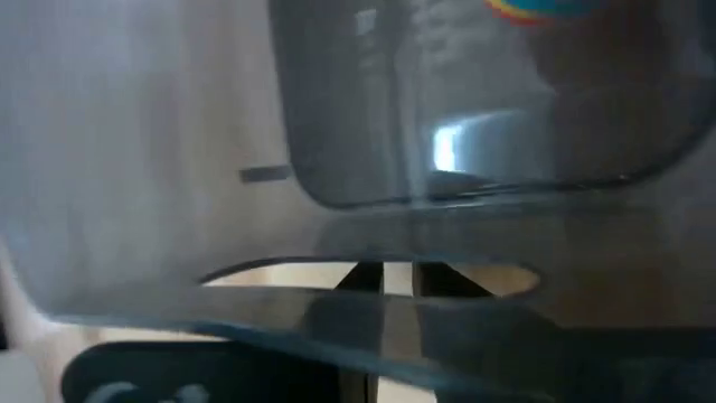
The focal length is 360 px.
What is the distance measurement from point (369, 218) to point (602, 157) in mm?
67

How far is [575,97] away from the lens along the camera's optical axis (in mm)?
84

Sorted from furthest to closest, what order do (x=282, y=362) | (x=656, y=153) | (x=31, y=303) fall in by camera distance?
(x=31, y=303), (x=656, y=153), (x=282, y=362)

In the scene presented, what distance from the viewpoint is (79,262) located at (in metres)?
0.260

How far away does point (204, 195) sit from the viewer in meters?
0.169

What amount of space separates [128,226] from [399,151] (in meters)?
0.184

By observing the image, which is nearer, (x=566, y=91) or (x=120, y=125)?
(x=566, y=91)

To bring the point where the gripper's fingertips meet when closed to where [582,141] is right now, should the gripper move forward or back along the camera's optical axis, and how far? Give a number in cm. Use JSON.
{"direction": "back", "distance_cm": 2.5}

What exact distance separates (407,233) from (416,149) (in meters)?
0.027

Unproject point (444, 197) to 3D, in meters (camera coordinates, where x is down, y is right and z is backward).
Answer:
(-0.002, 0.025, -0.107)

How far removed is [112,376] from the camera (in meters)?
0.036

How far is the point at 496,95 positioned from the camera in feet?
0.304

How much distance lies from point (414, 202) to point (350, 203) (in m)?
0.023

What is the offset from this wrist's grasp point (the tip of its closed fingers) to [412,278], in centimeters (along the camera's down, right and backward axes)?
(0.3, 0.6, -0.2)

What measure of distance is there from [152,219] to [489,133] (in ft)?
0.595

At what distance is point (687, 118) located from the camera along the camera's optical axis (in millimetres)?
75

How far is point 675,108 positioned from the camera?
0.076 m

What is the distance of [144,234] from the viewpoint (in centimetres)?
20.4

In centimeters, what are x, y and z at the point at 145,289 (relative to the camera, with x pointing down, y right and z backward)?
(4.9, -12.7, -21.3)

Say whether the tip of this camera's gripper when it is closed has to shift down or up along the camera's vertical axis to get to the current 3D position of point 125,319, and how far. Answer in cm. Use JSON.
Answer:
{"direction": "down", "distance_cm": 5.2}

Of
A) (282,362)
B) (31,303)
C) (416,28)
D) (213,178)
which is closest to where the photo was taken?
(282,362)

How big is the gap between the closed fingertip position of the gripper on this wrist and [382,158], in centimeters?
3.4

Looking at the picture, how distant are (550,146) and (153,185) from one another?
0.617ft

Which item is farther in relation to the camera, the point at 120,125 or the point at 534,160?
the point at 120,125

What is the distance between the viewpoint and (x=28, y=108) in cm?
27.8

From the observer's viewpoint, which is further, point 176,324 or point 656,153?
point 176,324

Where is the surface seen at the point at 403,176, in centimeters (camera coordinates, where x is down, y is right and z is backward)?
(-0.9, 1.3, -11.1)
